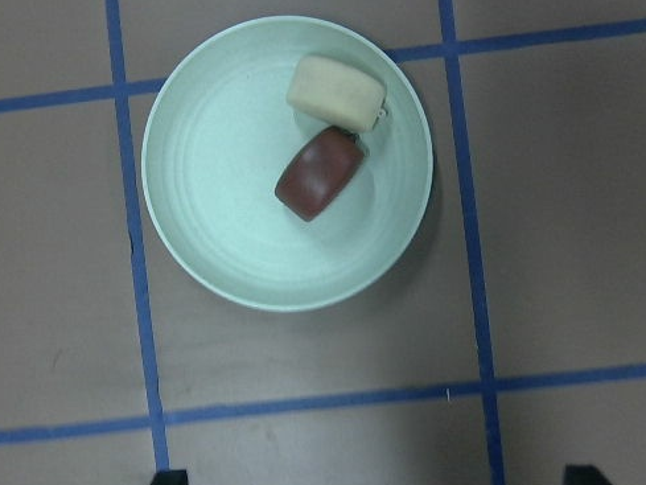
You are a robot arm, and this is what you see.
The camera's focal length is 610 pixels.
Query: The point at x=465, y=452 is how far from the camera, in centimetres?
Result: 43.6 cm
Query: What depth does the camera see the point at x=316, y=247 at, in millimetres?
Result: 442 mm
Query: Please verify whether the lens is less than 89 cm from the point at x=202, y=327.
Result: yes
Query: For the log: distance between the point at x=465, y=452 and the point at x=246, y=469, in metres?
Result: 0.160 m
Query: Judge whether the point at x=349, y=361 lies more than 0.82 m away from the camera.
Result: no
